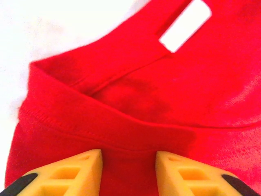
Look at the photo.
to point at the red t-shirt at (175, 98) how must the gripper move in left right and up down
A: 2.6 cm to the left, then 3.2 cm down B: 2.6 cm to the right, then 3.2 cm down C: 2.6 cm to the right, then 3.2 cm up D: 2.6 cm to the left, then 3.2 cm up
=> C: 2.6 cm to the right, then 3.2 cm up
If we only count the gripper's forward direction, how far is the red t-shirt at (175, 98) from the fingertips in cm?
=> 1.3 cm
